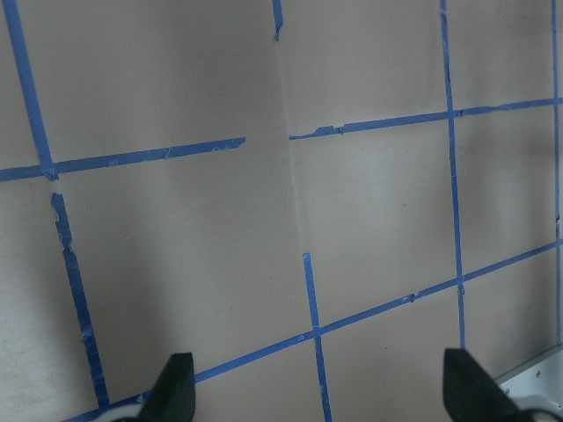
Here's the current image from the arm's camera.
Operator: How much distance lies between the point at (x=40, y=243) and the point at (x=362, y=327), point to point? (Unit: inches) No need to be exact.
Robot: approximately 15 inches
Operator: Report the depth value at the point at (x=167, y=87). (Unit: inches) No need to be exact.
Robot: approximately 16 inches
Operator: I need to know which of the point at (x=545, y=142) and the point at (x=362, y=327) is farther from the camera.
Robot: the point at (x=545, y=142)
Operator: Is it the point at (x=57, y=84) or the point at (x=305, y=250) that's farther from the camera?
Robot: the point at (x=305, y=250)
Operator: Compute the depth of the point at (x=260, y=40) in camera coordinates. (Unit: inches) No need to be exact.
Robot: approximately 17 inches
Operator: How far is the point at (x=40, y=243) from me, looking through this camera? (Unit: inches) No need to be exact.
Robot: approximately 14 inches
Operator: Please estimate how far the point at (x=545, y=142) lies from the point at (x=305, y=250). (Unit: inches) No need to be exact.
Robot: approximately 18 inches
